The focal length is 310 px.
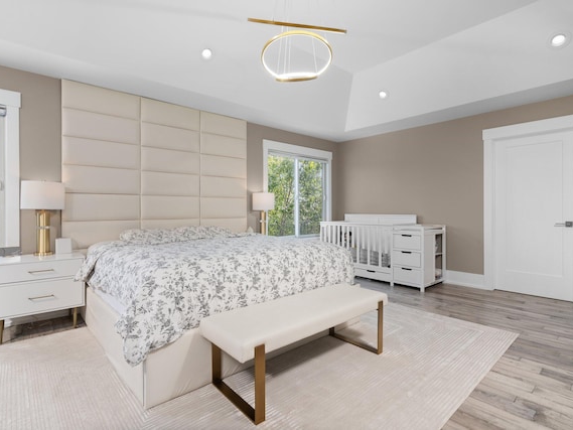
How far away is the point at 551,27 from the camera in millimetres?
2921

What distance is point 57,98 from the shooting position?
3.00m

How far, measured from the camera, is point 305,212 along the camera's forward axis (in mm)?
5599

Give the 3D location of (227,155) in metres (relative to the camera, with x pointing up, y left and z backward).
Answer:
(0.82, 0.82, -4.23)

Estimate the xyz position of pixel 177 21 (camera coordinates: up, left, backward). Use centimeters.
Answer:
(179, 101, -282)

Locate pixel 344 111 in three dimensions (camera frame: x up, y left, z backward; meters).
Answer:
(1.63, -0.92, -4.85)

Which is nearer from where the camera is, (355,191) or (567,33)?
(567,33)

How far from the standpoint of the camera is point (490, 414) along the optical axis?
5.41 ft

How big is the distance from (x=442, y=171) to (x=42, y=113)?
4.99 metres

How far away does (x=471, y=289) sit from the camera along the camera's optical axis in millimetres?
4197

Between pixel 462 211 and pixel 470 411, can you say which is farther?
pixel 462 211

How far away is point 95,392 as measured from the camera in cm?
178

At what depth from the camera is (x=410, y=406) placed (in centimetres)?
169

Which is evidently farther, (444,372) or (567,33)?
(567,33)

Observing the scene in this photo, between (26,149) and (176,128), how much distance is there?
4.88 ft

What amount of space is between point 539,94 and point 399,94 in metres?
1.51

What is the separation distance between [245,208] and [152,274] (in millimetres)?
2785

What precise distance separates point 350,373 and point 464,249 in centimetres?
320

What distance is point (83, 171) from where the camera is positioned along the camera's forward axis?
10.1 ft

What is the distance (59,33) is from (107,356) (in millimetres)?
2602

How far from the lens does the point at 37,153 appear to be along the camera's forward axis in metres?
2.91

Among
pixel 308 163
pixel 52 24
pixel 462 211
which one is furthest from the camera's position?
pixel 308 163

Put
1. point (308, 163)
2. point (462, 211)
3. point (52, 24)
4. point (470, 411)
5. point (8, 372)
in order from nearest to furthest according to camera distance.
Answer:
point (470, 411)
point (8, 372)
point (52, 24)
point (462, 211)
point (308, 163)
